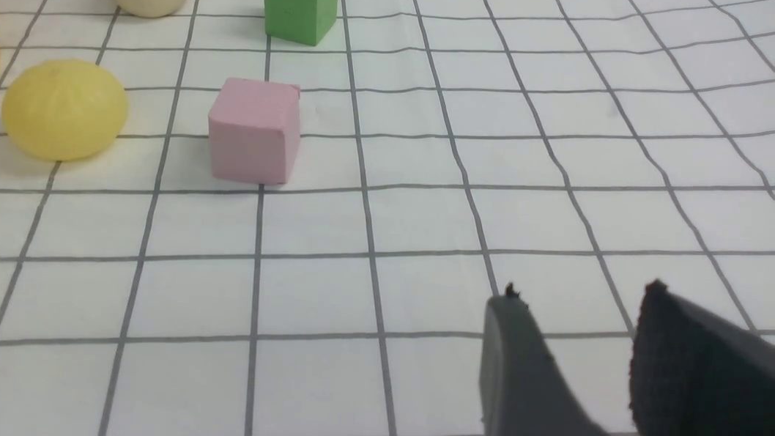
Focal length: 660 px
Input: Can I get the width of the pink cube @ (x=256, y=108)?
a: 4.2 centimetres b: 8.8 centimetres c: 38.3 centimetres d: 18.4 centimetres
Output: a
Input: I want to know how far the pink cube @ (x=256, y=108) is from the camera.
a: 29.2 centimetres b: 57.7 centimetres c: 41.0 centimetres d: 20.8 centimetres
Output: a
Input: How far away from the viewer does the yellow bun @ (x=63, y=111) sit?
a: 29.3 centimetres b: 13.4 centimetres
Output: a
